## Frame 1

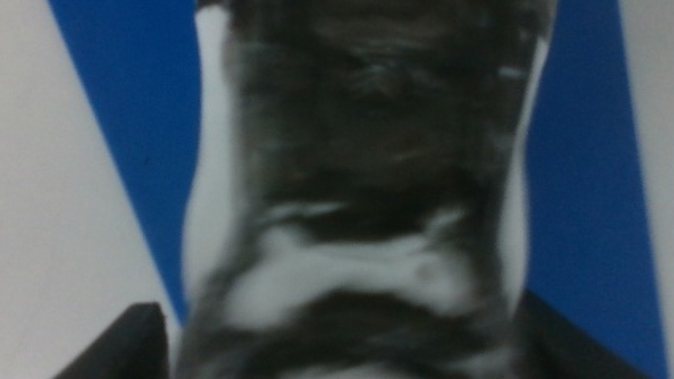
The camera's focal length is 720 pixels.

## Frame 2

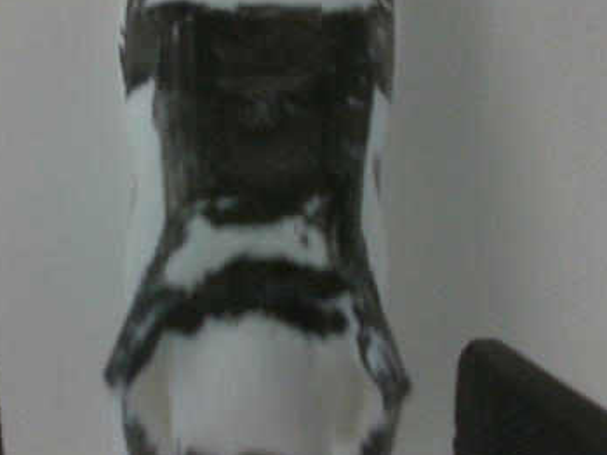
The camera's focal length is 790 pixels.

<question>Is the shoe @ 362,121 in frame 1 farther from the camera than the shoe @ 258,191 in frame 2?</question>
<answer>No</answer>
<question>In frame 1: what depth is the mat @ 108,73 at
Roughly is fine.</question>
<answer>5 in</answer>
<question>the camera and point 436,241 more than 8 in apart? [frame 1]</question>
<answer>No</answer>
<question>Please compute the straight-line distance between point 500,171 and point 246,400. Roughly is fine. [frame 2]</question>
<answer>4 in</answer>
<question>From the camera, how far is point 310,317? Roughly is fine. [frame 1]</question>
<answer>3 in</answer>
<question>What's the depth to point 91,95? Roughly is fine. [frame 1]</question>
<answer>6 in</answer>
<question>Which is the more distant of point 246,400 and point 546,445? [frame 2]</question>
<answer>Point 246,400</answer>
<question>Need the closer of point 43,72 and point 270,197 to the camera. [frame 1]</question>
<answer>Point 270,197</answer>
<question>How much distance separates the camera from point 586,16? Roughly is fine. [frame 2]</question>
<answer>7 in</answer>
